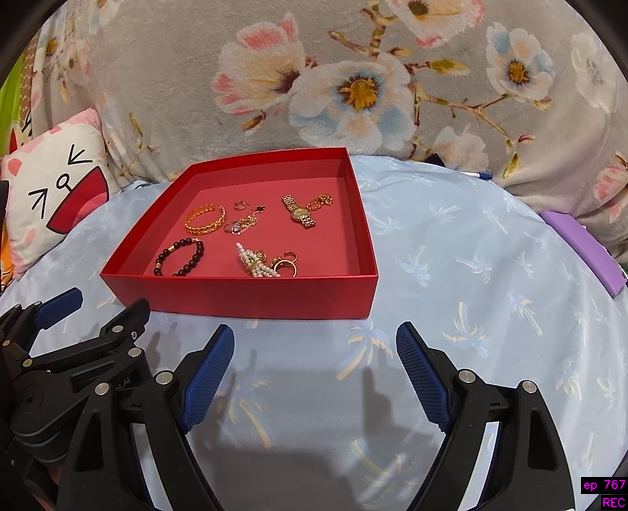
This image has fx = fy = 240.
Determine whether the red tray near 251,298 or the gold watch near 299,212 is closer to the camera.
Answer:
The red tray.
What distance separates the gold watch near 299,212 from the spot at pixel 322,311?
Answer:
5.5 inches.
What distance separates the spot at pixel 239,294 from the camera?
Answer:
6.4 inches.
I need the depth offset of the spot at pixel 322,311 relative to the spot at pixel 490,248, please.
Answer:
-2.8 inches.
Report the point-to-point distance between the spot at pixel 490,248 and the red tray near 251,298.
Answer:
11.0 inches.
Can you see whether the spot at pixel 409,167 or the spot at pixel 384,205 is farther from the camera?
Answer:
The spot at pixel 409,167.
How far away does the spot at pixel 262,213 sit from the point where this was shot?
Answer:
11.4 inches.
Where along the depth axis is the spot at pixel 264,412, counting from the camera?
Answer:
5.0 inches.
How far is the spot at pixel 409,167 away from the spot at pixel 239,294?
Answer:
14.6 inches.
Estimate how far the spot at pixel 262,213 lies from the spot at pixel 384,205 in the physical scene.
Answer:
6.2 inches.
